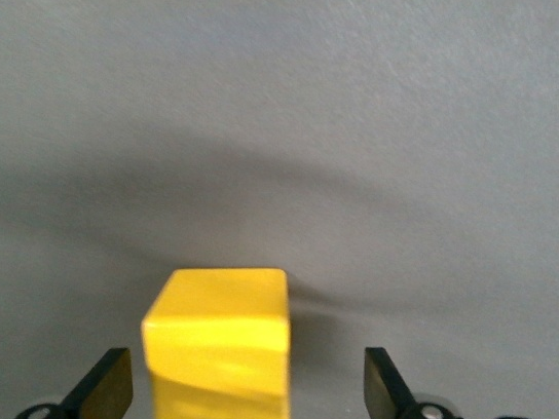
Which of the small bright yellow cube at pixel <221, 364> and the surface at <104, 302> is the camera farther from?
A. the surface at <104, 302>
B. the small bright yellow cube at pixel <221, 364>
A
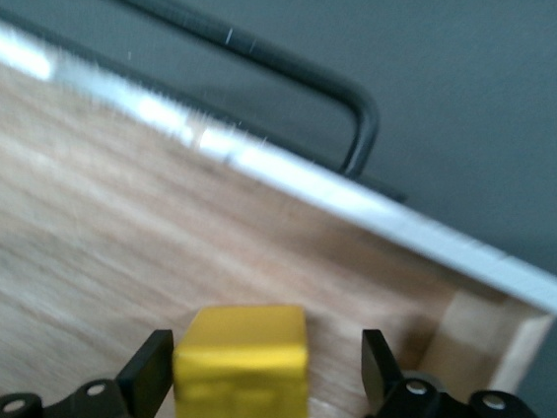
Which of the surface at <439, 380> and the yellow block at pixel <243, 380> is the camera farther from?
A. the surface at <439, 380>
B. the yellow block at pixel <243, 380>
A
